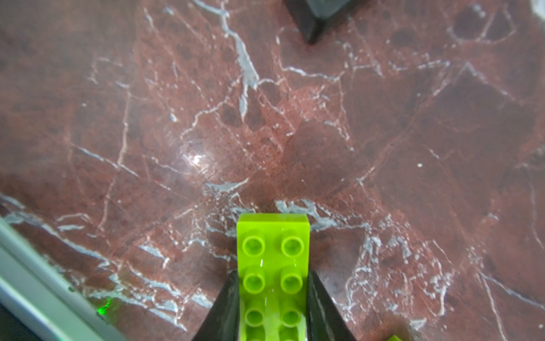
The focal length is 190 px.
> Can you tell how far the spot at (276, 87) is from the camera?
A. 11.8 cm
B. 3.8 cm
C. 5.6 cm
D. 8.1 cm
D.
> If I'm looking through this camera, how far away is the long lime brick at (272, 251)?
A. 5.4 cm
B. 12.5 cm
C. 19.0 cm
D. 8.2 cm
D.
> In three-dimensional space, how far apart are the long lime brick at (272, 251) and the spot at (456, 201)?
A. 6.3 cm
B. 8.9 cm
B.
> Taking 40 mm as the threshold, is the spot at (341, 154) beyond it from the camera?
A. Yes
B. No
A.
